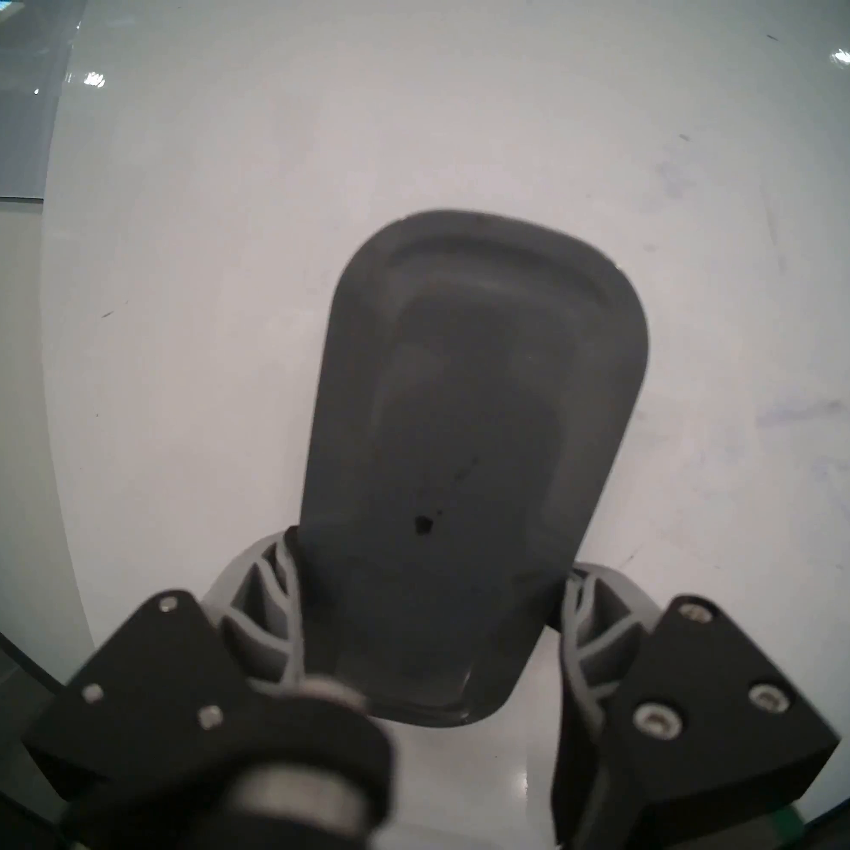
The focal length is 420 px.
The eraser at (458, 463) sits 8.7 centimeters from the camera.
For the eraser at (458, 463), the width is 6.5 centimeters.
